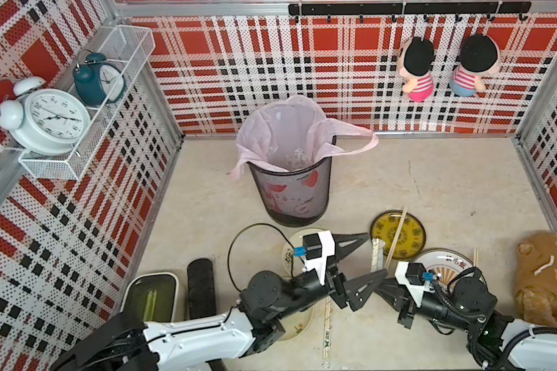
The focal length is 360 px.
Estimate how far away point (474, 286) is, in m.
0.622
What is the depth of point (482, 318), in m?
0.611
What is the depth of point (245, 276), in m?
0.931
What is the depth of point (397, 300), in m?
0.696
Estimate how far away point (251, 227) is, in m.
0.557
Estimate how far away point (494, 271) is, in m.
0.941
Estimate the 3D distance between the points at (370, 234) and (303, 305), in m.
0.391
